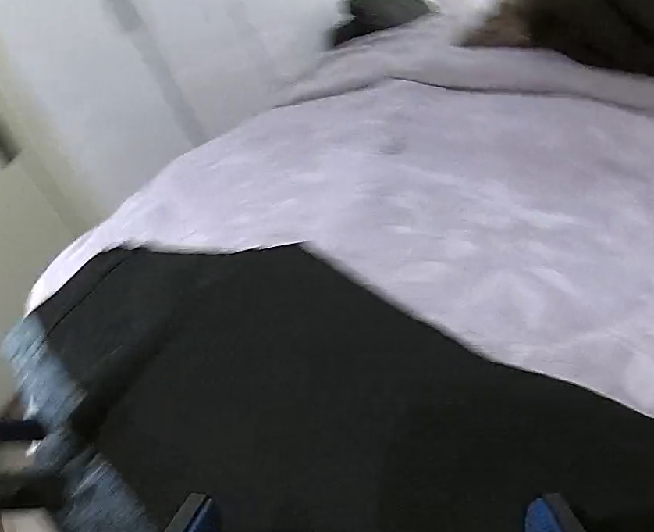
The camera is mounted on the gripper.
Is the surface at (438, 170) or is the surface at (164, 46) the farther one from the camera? The surface at (164, 46).
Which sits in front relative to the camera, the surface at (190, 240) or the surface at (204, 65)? The surface at (190, 240).
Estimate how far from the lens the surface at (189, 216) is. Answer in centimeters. 51.7cm.
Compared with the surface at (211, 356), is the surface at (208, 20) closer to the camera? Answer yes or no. No.
